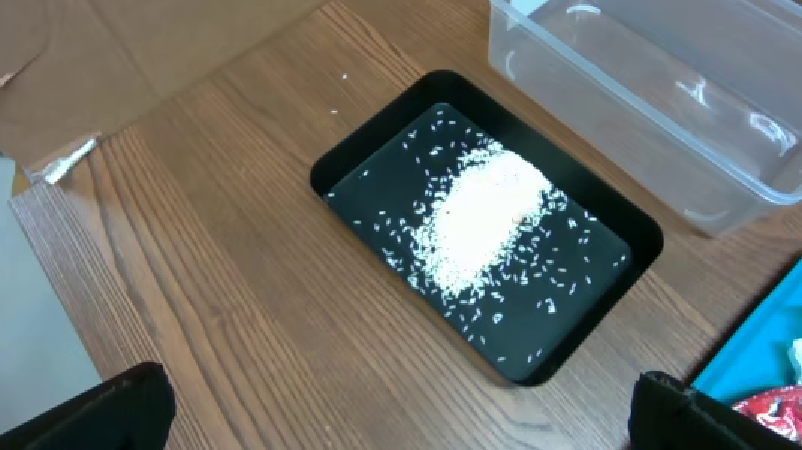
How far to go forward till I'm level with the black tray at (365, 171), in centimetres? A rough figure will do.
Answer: Around 38 cm to go.
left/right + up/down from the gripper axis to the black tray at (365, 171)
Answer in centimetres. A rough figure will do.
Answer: The in-plane displacement from the gripper axis to the black tray at (365, 171) amounts to 4 cm left and 10 cm down.
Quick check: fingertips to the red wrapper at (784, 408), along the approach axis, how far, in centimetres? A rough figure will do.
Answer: The red wrapper at (784, 408) is 19 cm ahead.
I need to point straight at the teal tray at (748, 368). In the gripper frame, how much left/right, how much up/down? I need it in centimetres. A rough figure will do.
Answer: The sideways and vertical offset from the gripper's axis to the teal tray at (748, 368) is 28 cm right and 21 cm down.
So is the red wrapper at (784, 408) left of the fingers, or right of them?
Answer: Easy: right.
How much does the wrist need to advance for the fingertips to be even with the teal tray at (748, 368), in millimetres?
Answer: Estimated 223 mm.
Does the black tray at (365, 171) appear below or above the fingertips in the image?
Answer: In the image, the black tray at (365, 171) is above the fingertips.
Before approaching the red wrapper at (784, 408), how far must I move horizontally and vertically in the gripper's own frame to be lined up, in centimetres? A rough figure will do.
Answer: To line the gripper up with the red wrapper at (784, 408) in its own frame, it should move 28 cm right and 21 cm down.
